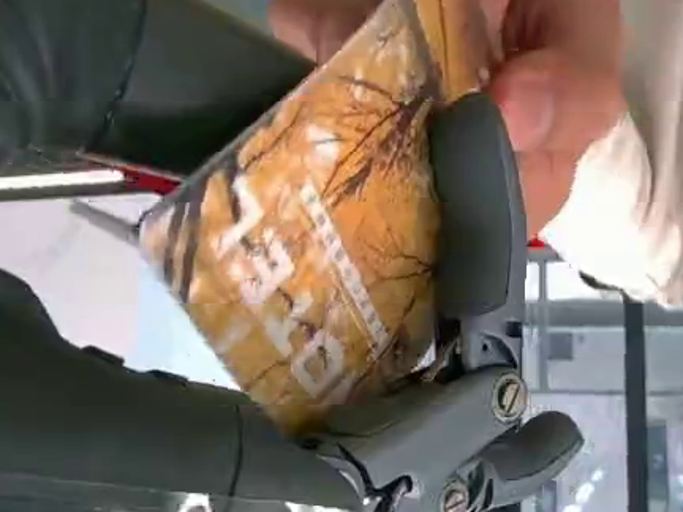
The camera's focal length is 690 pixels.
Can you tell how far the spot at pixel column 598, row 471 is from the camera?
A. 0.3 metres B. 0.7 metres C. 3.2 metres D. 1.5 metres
C. 3.2 metres
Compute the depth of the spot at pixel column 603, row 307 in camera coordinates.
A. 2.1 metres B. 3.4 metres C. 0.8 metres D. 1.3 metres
B. 3.4 metres
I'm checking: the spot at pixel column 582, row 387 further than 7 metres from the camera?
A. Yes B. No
B. No
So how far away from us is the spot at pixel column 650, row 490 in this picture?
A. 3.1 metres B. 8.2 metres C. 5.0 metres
A. 3.1 metres
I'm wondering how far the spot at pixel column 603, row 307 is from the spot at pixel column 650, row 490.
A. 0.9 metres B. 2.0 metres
A. 0.9 metres
